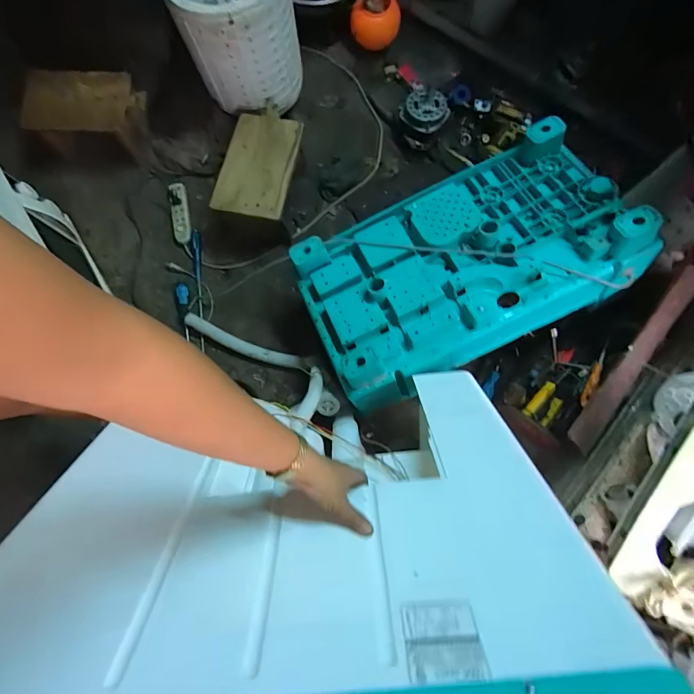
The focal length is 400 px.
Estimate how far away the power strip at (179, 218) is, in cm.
114.8
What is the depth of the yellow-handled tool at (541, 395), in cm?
91.9
